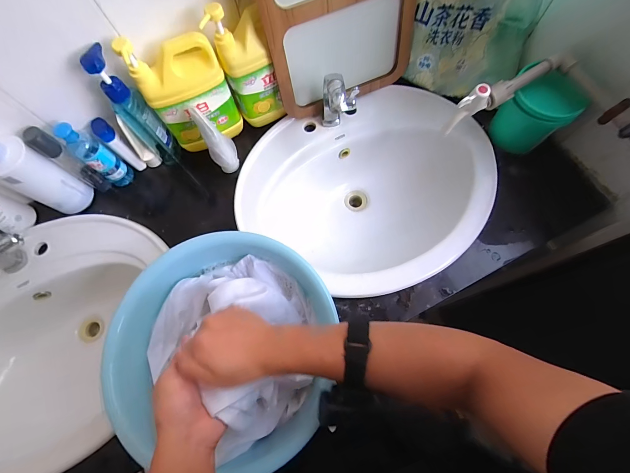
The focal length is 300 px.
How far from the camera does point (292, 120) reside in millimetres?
669

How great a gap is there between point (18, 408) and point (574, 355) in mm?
1311

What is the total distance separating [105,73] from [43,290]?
457 millimetres

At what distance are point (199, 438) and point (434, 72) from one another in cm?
78.4

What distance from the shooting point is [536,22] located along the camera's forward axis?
580 millimetres

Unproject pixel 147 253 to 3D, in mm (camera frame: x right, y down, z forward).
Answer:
(-340, 34, 603)

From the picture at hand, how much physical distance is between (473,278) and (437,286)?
6.9 cm

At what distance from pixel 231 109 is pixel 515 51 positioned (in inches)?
23.28

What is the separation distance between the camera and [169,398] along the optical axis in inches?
12.03

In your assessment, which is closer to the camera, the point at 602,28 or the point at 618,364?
the point at 602,28

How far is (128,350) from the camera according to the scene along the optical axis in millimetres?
448

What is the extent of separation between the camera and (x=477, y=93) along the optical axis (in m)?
0.485

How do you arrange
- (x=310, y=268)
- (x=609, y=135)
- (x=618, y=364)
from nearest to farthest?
1. (x=310, y=268)
2. (x=609, y=135)
3. (x=618, y=364)

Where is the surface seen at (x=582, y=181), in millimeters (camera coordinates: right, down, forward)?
(555, -115, 618)

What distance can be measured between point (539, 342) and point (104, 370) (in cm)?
110.0

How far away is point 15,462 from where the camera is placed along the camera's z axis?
553 mm

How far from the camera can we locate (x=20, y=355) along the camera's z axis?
1.955ft

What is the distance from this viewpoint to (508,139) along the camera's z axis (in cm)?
65.0

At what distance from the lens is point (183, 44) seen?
488mm

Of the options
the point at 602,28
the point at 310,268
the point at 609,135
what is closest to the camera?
the point at 310,268

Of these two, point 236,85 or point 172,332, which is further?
point 236,85

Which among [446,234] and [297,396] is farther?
[446,234]

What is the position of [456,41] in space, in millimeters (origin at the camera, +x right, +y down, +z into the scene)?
(300, -413, 631)
